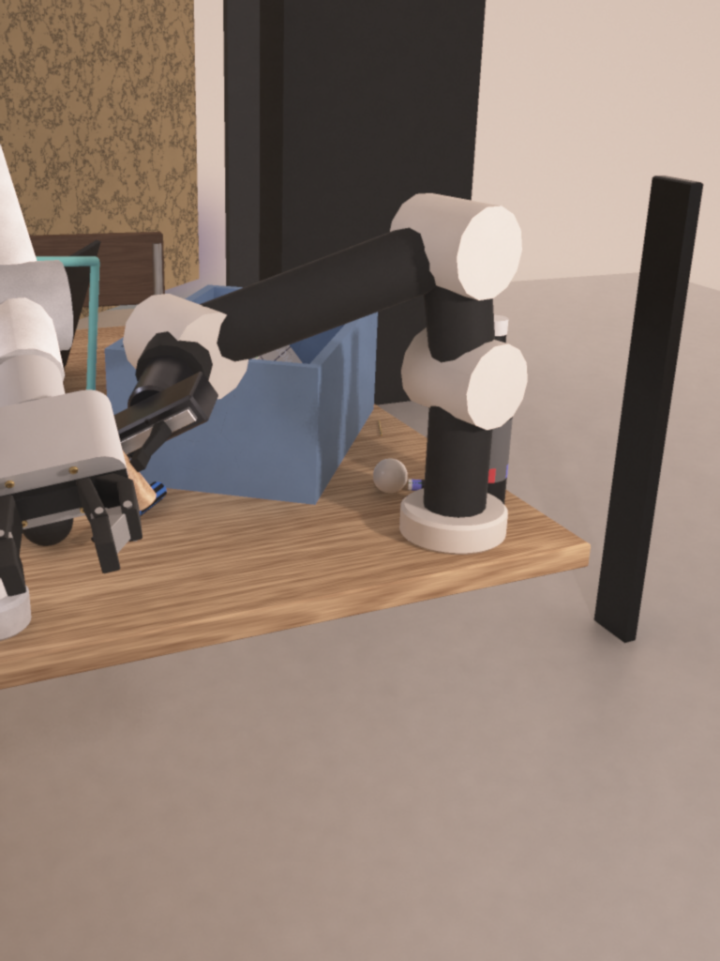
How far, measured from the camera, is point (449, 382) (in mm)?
1140

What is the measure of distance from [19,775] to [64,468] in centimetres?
179.0

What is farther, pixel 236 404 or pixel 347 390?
pixel 347 390

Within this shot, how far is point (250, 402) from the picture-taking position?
1.285m

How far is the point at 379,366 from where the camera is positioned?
4.421 metres

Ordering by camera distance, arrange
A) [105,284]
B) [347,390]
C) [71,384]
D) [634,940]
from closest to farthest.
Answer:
1. [347,390]
2. [71,384]
3. [634,940]
4. [105,284]

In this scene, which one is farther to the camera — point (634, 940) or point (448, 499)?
point (634, 940)

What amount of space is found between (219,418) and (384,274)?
12.32 inches

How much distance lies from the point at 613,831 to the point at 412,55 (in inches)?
116.23

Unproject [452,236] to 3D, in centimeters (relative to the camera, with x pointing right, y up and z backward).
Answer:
(8.9, 23.5, -105.6)

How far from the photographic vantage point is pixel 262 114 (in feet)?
13.270

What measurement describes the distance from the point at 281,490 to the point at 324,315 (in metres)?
0.283

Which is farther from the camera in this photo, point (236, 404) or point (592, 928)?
point (592, 928)

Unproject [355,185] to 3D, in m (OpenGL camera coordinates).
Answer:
(-0.016, 1.102, -4.097)

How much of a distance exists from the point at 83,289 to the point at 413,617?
4.687 ft

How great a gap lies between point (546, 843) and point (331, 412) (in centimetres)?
111.7

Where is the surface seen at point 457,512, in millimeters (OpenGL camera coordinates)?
(107, -36, -1208)

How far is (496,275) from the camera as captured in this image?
1.096 m

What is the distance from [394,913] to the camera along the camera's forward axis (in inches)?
74.30

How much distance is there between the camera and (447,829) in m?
2.094

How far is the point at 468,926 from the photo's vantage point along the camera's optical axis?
1.865m

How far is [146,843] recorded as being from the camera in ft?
6.654

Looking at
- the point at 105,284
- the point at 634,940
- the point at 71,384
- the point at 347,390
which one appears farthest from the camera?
the point at 105,284
